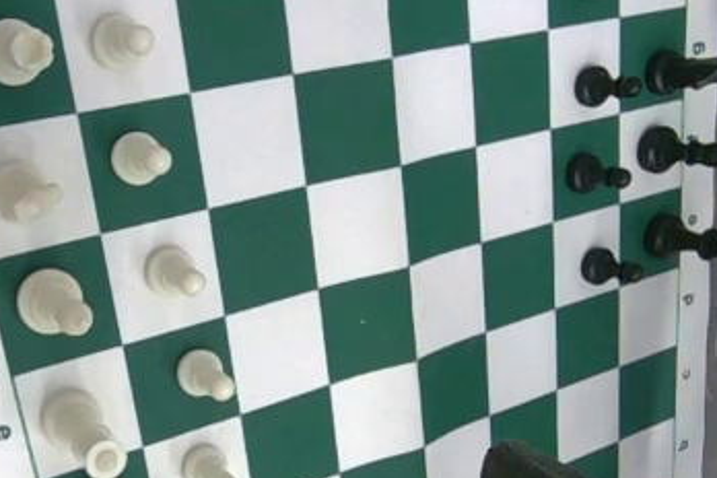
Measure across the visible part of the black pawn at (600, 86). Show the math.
Real size ~ 2.4 cm
Opposite edges: (575, 86), (641, 86)
Apparent size = 641 - 575 = 66 px
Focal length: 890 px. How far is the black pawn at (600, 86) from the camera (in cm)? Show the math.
Depth = focal length * real size / apparent size = 890 * 2.4 / 66 = 32.4 cm
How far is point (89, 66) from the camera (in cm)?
25.9
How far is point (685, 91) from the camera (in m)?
0.370
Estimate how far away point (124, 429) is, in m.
0.295
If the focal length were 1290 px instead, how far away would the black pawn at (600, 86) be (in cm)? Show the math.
Depth = focal length * real size / apparent size = 1290 * 2.4 / 66 = 46.9 cm
